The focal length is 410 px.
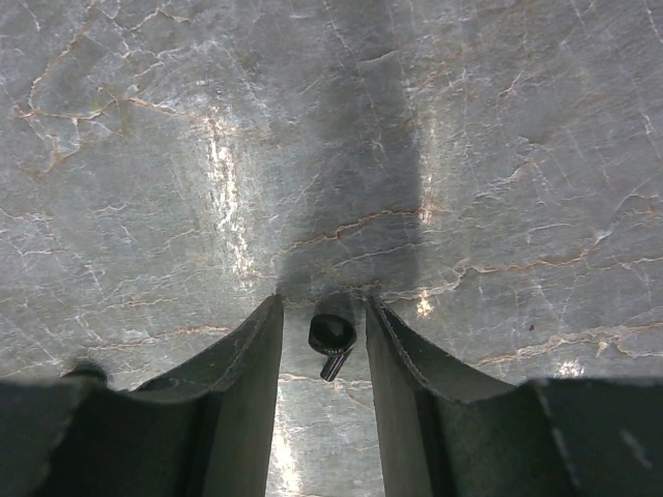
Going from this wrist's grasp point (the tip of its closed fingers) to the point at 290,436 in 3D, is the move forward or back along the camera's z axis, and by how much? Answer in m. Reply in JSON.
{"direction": "forward", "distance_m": 0.031}

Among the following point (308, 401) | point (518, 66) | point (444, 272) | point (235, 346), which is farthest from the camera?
point (308, 401)

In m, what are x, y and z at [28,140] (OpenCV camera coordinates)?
(-0.103, -0.037, 0.136)

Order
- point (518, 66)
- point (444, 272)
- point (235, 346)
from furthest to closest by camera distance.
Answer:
1. point (444, 272)
2. point (518, 66)
3. point (235, 346)

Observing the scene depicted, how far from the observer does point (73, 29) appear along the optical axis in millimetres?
122

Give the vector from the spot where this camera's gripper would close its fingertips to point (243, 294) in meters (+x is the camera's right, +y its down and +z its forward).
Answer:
(-0.031, -0.004, 0.005)

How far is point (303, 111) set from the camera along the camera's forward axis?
5.00 inches

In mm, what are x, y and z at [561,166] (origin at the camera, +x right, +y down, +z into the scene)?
(74, -27, 128)

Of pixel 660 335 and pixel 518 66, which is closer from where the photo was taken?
pixel 518 66

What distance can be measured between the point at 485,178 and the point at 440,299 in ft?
0.152

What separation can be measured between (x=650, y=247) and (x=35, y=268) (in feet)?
0.736

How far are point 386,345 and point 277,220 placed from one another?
64 millimetres

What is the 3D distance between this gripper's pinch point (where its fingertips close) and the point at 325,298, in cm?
0.4

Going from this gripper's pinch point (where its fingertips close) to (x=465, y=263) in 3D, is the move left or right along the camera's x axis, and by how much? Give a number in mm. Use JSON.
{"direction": "right", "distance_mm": 50}

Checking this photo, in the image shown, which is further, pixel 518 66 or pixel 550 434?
pixel 518 66

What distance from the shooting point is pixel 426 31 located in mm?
116

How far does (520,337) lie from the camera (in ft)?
0.502

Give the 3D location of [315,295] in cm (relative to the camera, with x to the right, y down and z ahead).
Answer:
(-0.5, 1.7, 15.2)

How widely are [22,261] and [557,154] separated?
0.196 m

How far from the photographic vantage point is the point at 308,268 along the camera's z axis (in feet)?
0.485

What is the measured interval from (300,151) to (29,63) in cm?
9.0

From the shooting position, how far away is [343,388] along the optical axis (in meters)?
0.168

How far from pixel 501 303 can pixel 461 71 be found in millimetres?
82

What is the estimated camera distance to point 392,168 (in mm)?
132

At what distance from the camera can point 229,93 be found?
0.415 feet

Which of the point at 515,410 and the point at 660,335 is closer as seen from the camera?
the point at 515,410

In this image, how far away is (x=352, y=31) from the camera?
118 mm
